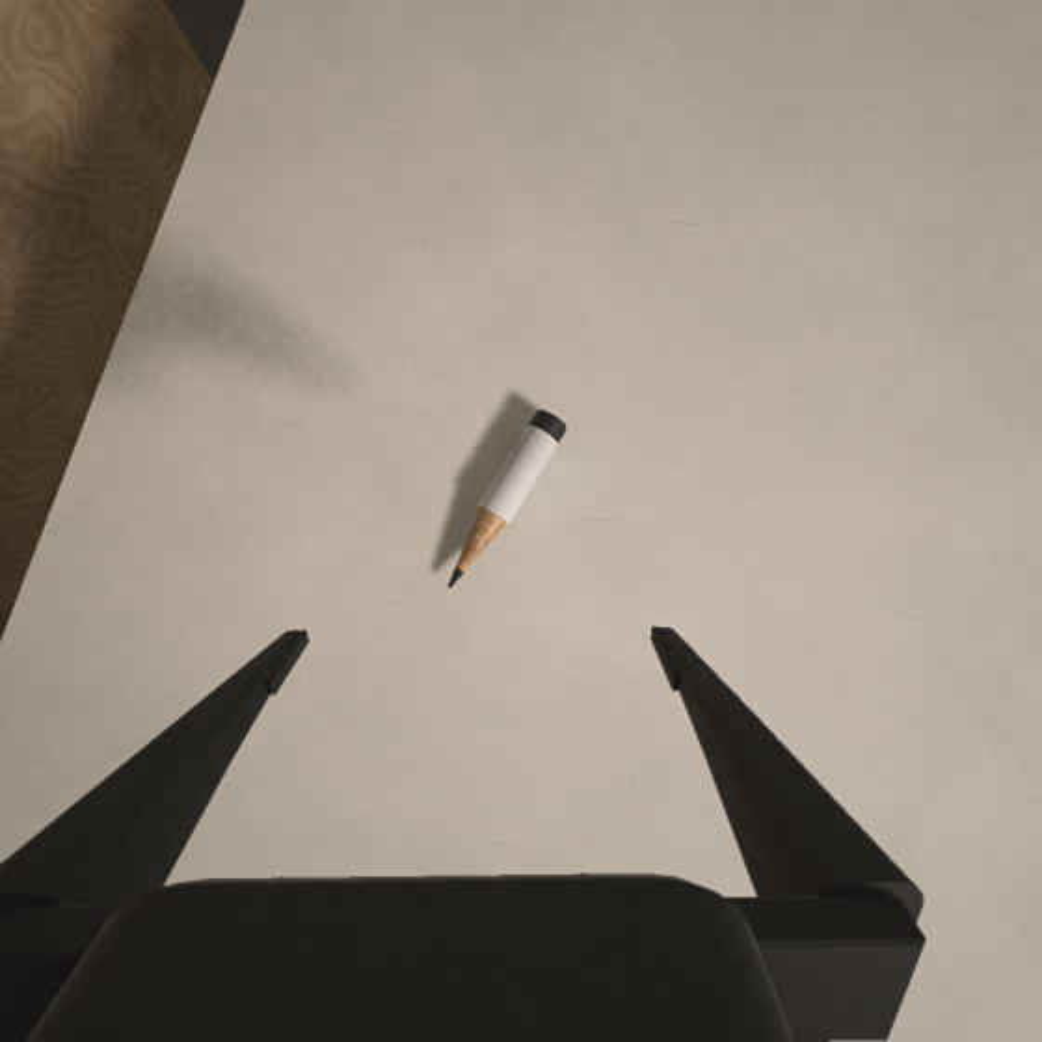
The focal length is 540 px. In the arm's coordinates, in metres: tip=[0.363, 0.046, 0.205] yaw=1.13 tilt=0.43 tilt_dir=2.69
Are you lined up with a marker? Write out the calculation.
Marker: at (510, 486)
Going straight down, the gripper lands at: (495, 600)
Offset right in the image ≈ 0.008 m
Offset up in the image ≈ 0.054 m
Image right, in the arm's axes = (cos(yaw), sin(yaw)) = (cos(1.13), sin(1.13)) = (0.427, 0.904)
Image up, in the arm's axes = (-sin(yaw), cos(yaw)) = (-0.904, 0.427)
Move = offset right × image right + offset up × image up = 0.008 × (0.427, 0.904) + 0.054 × (-0.904, 0.427) = (-0.045, 0.030) m
Goal = tip + move = (0.363, 0.046) + (-0.045, 0.030) = (0.318, 0.076) m
Distance to move = √((-0.045)² + 0.030²) = 0.054 m
Lined up (within 0.02 m)? 0.054 ≥ 0.02, so no
